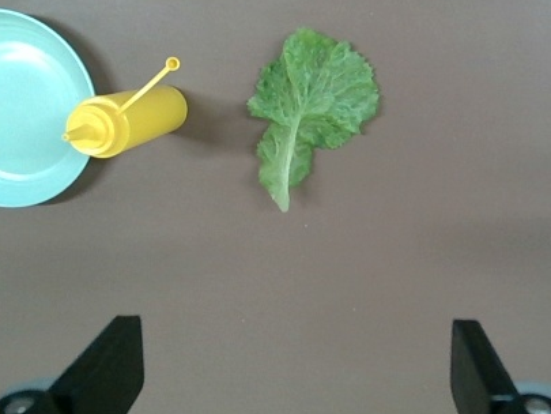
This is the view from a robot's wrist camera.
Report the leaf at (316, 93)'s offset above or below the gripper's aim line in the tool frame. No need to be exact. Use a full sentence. The up/down move of the end effector in its own frame that lines it up with the leaf at (316, 93) is 6 cm up.
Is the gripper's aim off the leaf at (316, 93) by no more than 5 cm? no
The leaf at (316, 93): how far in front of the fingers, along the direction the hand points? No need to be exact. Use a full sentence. Moving straight along its axis, the tool tip reaches the level of the leaf at (316, 93) after 36 cm.
